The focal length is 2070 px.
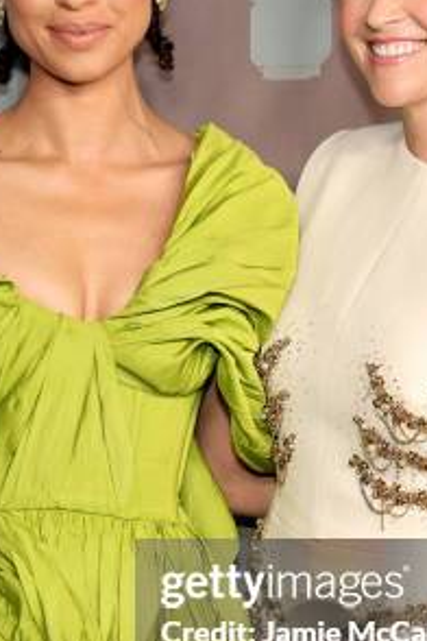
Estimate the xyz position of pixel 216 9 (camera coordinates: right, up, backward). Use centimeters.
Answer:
(0, 40, -268)

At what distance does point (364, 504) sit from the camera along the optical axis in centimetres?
214

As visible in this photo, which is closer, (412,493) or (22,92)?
(412,493)

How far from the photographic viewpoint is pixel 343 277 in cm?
224

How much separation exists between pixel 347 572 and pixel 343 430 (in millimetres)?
152

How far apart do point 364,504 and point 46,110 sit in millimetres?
591

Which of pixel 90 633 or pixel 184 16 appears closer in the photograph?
pixel 90 633

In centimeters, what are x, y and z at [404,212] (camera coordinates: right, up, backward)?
(20, 12, -222)

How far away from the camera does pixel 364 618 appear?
218cm

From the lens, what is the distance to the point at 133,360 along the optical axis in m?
2.16

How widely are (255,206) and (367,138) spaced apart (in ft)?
0.60

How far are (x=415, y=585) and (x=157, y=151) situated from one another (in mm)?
595

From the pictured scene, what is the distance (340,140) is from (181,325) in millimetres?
398

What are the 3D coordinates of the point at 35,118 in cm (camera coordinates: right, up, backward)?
(-20, 23, -236)

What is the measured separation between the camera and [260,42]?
2669 millimetres

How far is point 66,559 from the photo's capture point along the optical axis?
6.93ft

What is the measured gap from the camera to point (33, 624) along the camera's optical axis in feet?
6.80

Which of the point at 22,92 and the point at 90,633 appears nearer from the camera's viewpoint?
the point at 90,633

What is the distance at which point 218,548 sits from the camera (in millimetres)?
2289

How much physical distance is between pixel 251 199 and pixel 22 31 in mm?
315

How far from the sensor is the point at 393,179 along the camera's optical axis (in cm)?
227
